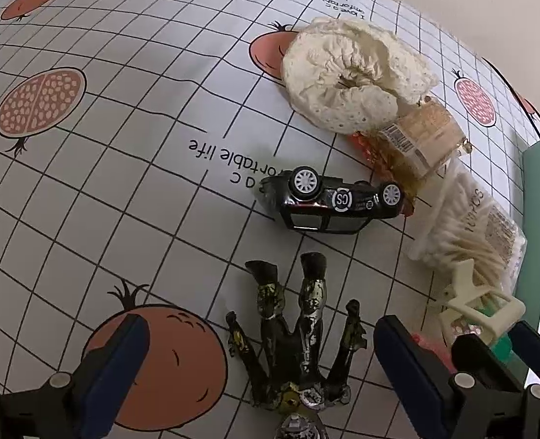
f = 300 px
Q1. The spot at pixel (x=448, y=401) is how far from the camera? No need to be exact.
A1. 2 in

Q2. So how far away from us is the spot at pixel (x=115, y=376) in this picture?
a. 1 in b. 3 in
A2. b

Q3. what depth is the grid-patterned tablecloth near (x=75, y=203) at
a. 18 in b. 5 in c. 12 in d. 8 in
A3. b

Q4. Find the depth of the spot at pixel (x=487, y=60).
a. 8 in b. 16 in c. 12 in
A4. c

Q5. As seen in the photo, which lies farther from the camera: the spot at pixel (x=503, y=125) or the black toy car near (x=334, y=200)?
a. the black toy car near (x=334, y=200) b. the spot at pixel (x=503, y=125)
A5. b

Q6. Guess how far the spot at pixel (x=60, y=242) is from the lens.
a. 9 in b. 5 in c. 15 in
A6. b

